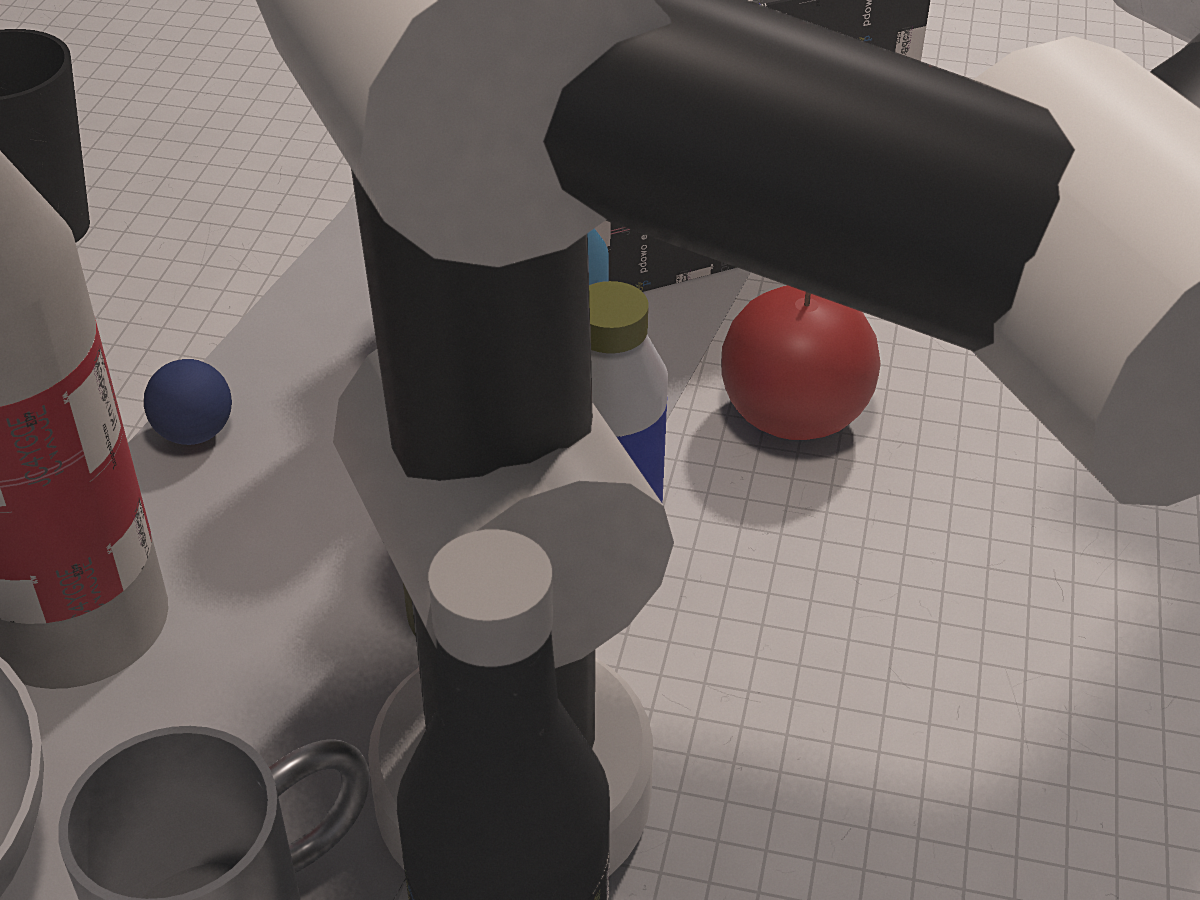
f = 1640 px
Give me the depth of the mug near (199, 818). I need it in cm. Round it. Just the number.
58
If you measured straight from the mug near (199, 818) to the bottle near (500, 743) with a ruler, what would you get, in cm? Round it. Just the number.
21
I need to know which of the spot at (861, 309) and the spot at (71, 676) is farther from the camera.
spot at (71, 676)
checking depth order, the ball near (187, 401) or the bottle near (500, 743) nearer the camera?
bottle
Need depth of the spot at (224, 857) from the camera. I need it in cm. Round it. Just the number.
60
Range to the spot at (1180, 149), in cm? Round it. Just the number.
37
The spot at (1110, 296) and the spot at (662, 588): which of them is farther from the lens?
spot at (662, 588)
I'd like to know the distance between the spot at (224, 857) and the spot at (662, 588). I need it in cm. Round it. Just the number.
22
